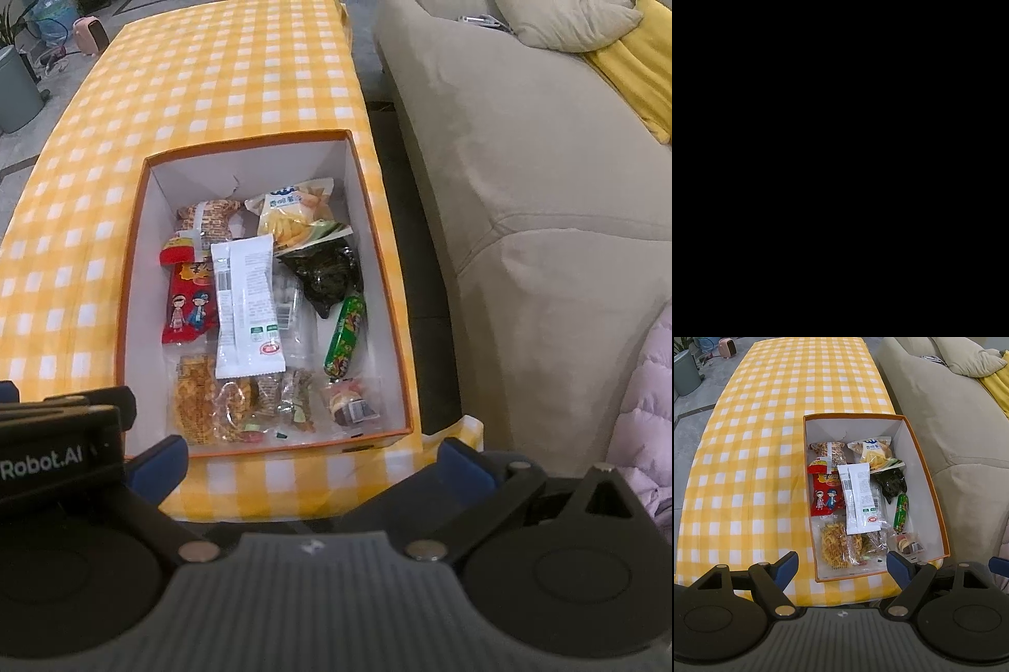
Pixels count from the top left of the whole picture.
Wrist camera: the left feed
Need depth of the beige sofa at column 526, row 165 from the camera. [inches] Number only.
20.7

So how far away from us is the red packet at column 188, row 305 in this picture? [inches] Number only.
14.6

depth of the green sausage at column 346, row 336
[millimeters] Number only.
369

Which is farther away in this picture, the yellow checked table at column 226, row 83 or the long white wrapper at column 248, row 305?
yellow checked table

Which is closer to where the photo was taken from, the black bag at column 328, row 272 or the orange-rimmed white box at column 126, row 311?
orange-rimmed white box

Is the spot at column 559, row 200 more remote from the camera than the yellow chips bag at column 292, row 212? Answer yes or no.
yes

